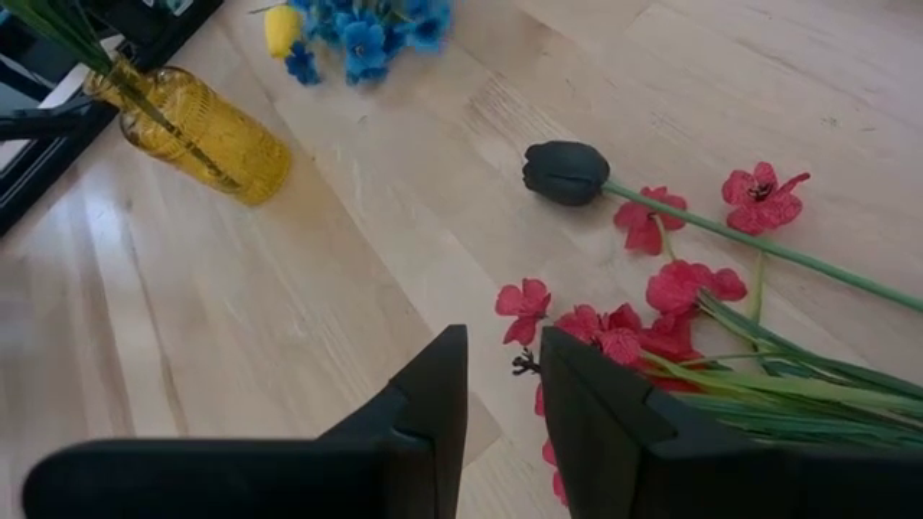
Operator: Which way, left or right in the image, would the blue blossom at (x=299, y=62) be shoved if the dark bud at (x=566, y=170) were pushed straight into it? Format: JSON
Robot: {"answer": "left"}
Operator: Subtracting the camera distance of the dark bud at (x=566, y=170) from that of the blue blossom at (x=299, y=62), is the result positive or negative? Format: JSON
Robot: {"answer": "positive"}
Operator: If the arm is centered on the green stem at (x=773, y=250) and needs to be centered on the dark bud at (x=566, y=170), does it move left or right in the camera view? Format: JSON
Robot: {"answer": "left"}
Operator: Suppose someone exchanges the positions of the green stem at (x=773, y=250) and the blue blossom at (x=299, y=62); where would the blue blossom at (x=299, y=62) sit relative to the green stem at (x=773, y=250) in the photo, left or right? Format: JSON
Robot: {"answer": "right"}
Operator: After applying np.flipud to the image, which would appear lower, the blue blossom at (x=299, y=62) or the dark bud at (x=566, y=170)? Format: JSON
Robot: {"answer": "the blue blossom"}
Operator: If the two objects were slid sideways until they lined up along the camera's line of sight, which would be blocked from view, the dark bud at (x=566, y=170) or the blue blossom at (x=299, y=62)? Format: JSON
Robot: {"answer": "the blue blossom"}
